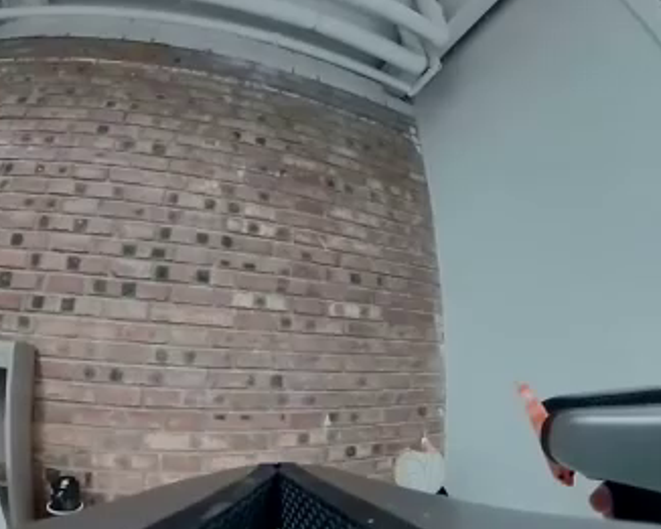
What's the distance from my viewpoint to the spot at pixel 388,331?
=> 1068 mm
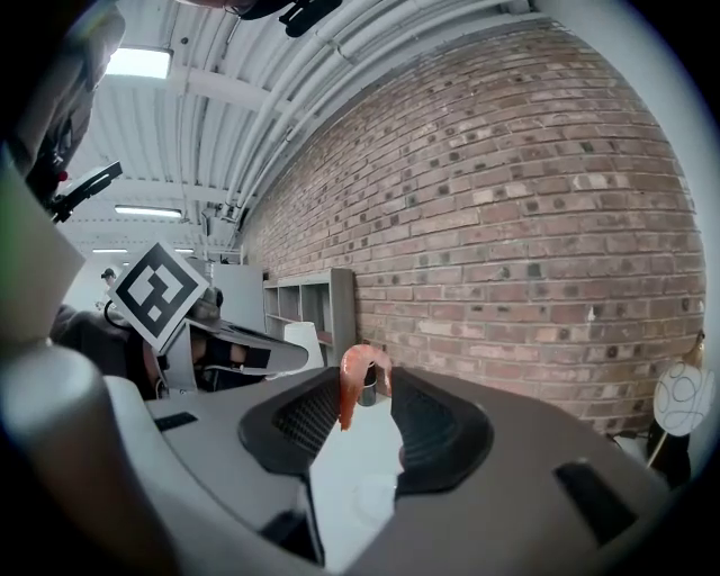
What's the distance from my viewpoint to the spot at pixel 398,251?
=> 626 mm
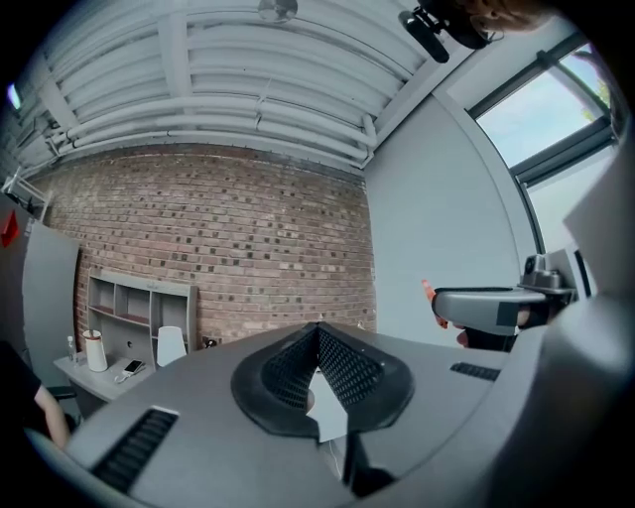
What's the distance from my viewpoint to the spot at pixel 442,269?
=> 772 mm
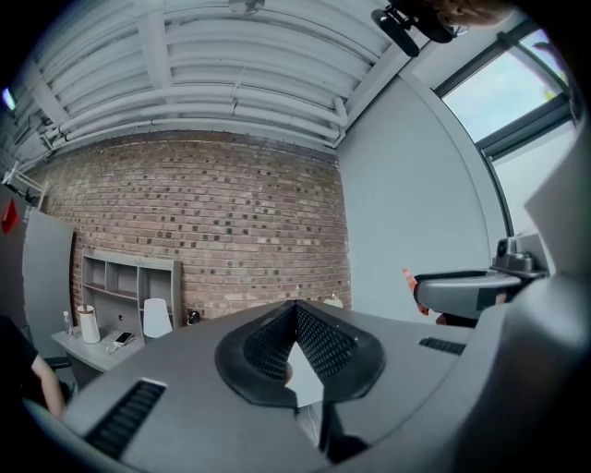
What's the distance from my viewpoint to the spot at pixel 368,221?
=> 1088 mm
